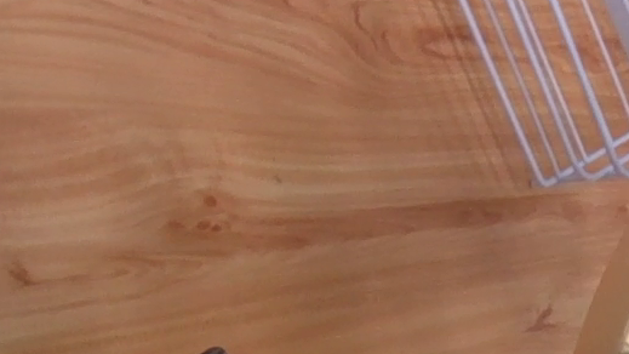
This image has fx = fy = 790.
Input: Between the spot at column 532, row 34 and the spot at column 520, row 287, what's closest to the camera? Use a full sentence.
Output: Between the spot at column 532, row 34 and the spot at column 520, row 287, the one closer to the camera is the spot at column 520, row 287.
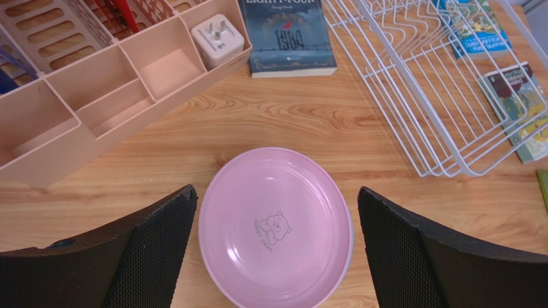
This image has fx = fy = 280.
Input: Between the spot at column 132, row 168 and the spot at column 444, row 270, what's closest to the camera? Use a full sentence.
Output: Between the spot at column 132, row 168 and the spot at column 444, row 270, the one closer to the camera is the spot at column 444, row 270.
